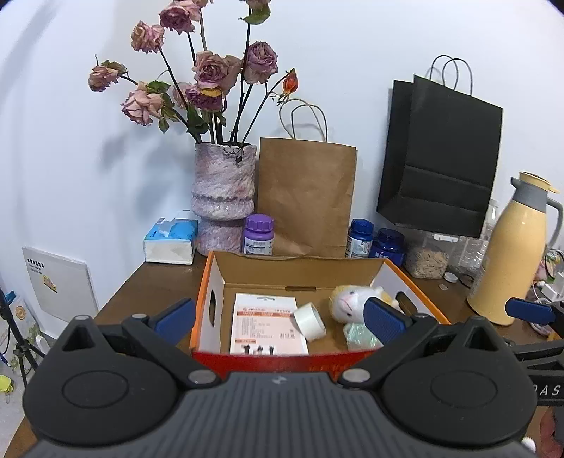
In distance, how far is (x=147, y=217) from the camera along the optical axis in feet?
2.11

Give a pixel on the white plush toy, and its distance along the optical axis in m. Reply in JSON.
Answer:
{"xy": [348, 303], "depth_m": 0.313}

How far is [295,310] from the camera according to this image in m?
0.38

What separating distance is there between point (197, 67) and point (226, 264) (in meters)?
0.33

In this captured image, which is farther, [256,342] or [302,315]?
[302,315]

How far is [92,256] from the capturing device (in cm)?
69.3

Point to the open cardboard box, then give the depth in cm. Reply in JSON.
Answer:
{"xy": [299, 267], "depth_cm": 46.2}

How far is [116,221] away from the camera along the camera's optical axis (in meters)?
0.65

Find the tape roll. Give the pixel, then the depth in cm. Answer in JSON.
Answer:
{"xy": [310, 317], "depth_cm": 32.9}

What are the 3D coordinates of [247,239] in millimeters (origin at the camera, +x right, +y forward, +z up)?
(-66, 519, -9)

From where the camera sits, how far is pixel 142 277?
444 mm

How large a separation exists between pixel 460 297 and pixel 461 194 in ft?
0.78

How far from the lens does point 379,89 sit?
513 millimetres

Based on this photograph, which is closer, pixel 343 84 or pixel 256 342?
pixel 256 342

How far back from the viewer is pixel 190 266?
0.51 meters

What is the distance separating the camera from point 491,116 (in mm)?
404

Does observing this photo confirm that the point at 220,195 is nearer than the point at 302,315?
No

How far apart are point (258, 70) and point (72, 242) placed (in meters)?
0.79

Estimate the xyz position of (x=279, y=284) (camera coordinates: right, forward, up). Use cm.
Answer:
(-0.2, 47.0, -9.0)

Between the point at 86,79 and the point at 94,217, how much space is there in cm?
41.6
